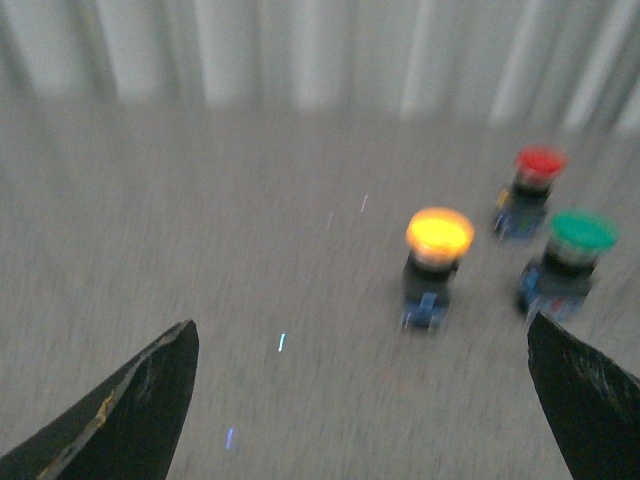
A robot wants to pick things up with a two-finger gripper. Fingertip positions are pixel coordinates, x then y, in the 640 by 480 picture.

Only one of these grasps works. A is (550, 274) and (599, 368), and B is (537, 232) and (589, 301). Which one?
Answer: B

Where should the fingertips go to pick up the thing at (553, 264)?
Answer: [[520, 245], [615, 282]]

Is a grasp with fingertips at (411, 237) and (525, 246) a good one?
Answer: No

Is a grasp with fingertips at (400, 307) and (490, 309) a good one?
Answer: No

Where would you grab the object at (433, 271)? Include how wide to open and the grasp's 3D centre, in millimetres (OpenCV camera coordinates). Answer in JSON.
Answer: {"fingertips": [[386, 258], [476, 281]], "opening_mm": 58, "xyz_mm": [71, 15, 256]}

